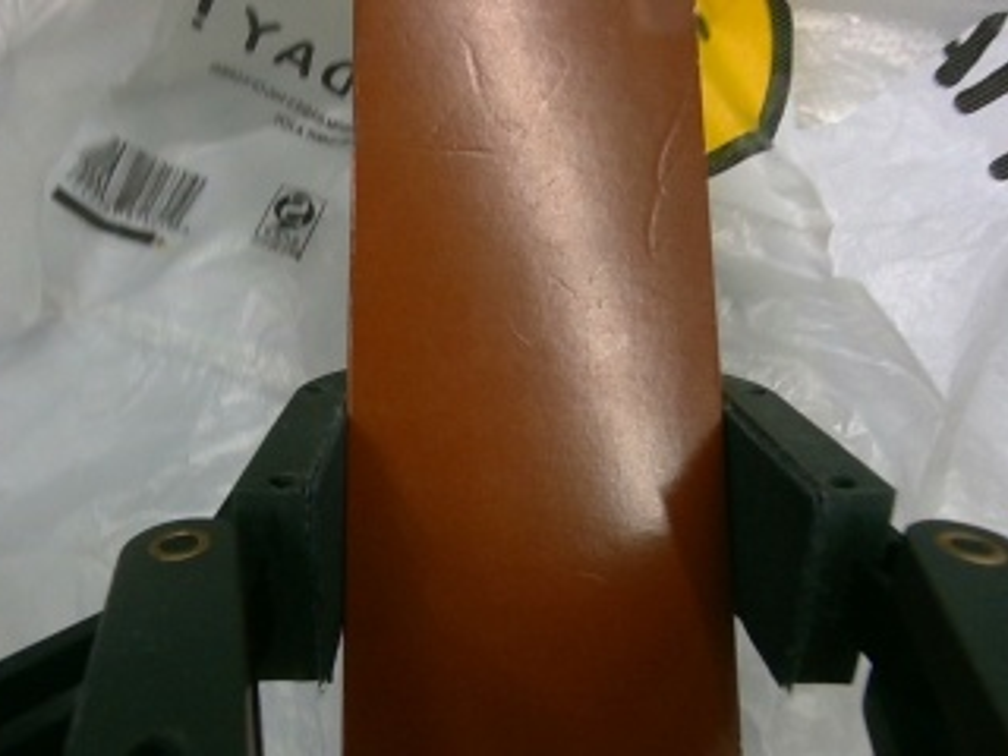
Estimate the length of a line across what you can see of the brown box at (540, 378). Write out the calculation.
Actual size ≈ 4.8 cm
Endpoints: (351, 378), (719, 378)
Size in pixels = 719 - 351 = 368 px
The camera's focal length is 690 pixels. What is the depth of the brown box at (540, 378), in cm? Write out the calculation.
Distance = focal length × actual size / size in pixels = 690 × 4.8 / 368 = 9.0 cm
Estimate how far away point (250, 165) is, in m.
0.196
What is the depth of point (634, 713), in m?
0.084
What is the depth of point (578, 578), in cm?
8.6
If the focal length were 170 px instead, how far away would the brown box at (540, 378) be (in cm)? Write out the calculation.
Distance = focal length × actual size / size in pixels = 170 × 4.8 / 368 = 2.2 cm
